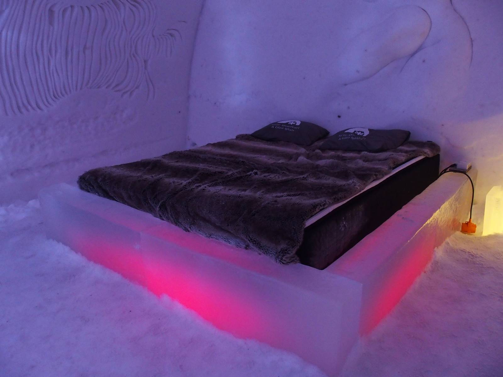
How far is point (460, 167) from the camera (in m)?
3.42
